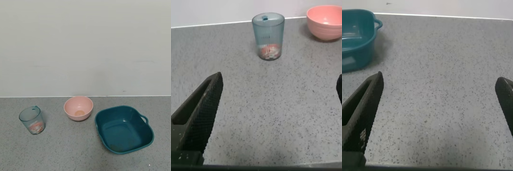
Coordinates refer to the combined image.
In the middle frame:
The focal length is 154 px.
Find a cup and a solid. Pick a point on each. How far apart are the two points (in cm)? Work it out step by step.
Cup: pixel (268, 29), depth: about 37.3 cm
Solid: pixel (269, 50), depth: about 42.3 cm
Difference across the image: about 4.1 cm
Depth difference = 42.3 - 37.3 = 5.0 cm
Distance = sqrt(difference across the image^2 + depth difference^2) = sqrt(4.1^2 + 5.0^2) = 6.5 cm
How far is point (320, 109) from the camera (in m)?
0.326
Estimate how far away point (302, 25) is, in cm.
59.4
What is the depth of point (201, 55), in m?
0.487
